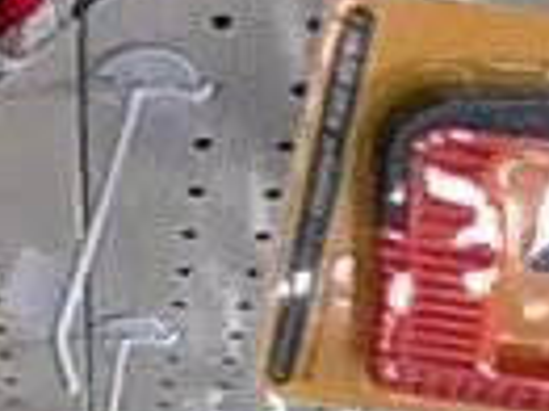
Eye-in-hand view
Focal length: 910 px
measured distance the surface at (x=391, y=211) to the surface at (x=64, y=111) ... 11.9 centimetres
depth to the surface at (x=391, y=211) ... 23.0 centimetres
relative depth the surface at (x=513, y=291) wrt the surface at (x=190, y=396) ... -23.5 centimetres
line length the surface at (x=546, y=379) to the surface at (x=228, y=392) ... 25.4 centimetres
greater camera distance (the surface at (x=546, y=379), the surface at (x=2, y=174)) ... the surface at (x=2, y=174)
